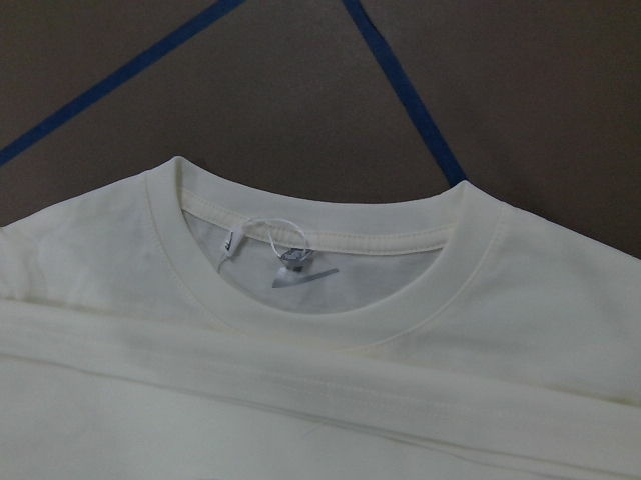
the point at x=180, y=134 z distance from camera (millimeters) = 283
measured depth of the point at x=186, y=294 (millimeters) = 276
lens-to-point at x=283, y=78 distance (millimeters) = 273
